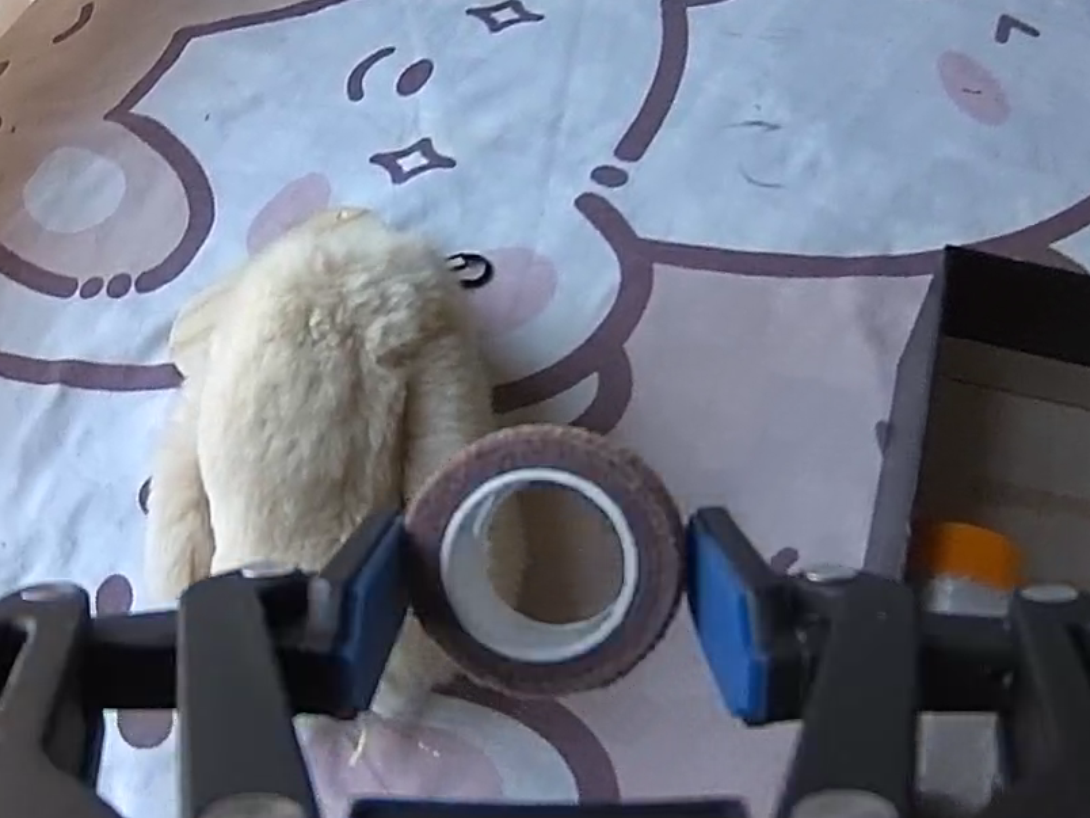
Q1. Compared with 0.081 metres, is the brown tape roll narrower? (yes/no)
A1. yes

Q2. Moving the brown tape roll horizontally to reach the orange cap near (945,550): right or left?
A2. right

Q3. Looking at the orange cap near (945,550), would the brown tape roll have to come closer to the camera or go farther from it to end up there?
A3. farther

